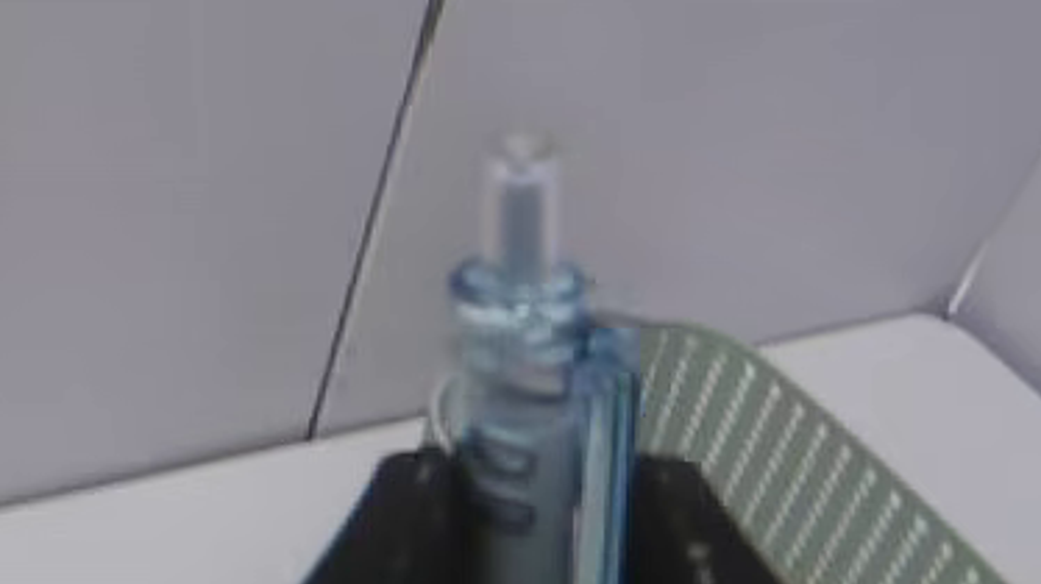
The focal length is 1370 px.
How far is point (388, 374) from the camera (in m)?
0.524
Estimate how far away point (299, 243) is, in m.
0.457
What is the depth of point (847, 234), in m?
0.645
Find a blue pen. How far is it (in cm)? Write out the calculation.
Location: (535, 407)
Endpoints: (466, 521), (624, 521)
Size in pixels = 624 - 466 = 158 px
True size ~ 1.3 cm
Depth = focal length * true size / size in pixels = 1370 * 1.3 / 158 = 11.3 cm
